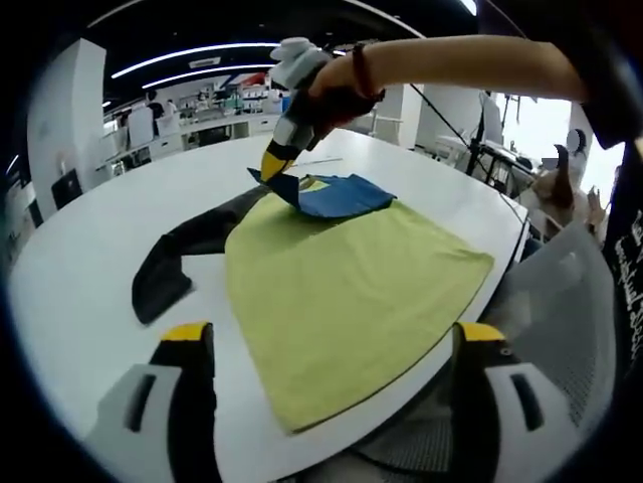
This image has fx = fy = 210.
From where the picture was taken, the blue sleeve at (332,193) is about 17.2 in away.
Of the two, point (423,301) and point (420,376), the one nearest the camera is point (420,376).
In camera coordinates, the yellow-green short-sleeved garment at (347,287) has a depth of 9.7 in.
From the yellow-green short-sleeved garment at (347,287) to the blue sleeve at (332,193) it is 9.6 in.
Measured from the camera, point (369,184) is 18.6 in away.
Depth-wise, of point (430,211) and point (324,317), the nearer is point (324,317).
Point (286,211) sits 14.6 in from the camera.
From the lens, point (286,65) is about 7.5 in away.
